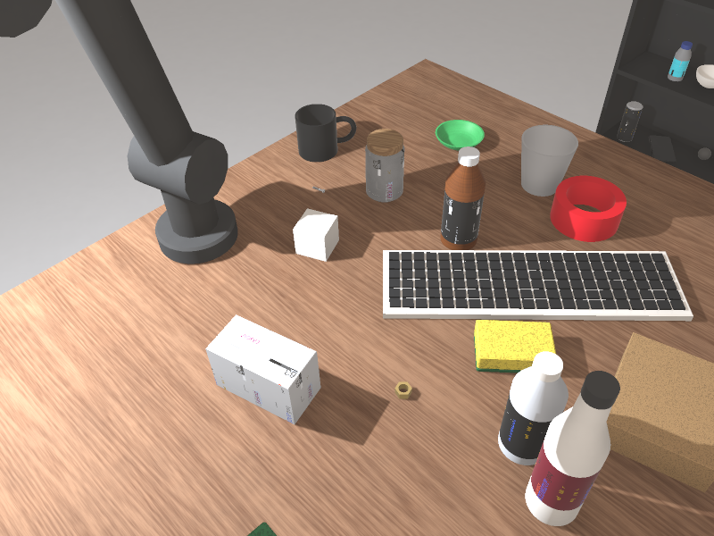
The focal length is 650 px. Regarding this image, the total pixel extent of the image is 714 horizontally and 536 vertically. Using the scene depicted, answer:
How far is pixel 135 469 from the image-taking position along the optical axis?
2.546 feet

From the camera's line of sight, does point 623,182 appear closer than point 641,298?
No

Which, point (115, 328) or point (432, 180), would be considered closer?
point (115, 328)

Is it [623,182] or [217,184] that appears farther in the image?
[623,182]

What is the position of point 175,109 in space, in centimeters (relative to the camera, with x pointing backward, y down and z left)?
(-85.3, -20.8, 23.9)

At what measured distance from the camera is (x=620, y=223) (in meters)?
1.059

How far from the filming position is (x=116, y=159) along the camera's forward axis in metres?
2.733

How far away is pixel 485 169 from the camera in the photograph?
1168 mm

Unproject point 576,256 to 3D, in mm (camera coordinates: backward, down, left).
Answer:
(-989, -17, -334)

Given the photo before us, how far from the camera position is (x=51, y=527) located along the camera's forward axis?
72.9 cm

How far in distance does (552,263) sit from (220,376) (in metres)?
0.515

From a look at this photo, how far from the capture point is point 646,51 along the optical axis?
2177 millimetres

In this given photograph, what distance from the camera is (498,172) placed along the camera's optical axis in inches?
45.68

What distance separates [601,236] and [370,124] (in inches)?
19.57

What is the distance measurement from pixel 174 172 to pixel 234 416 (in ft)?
1.122

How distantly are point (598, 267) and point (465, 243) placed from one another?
200 millimetres

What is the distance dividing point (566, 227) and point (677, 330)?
0.230m

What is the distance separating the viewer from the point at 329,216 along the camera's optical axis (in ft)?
3.309

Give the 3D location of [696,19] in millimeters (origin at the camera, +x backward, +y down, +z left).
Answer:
(-2013, -772, -1055)

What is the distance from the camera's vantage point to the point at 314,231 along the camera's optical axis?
985 mm

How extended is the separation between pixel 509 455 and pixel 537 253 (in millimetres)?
347
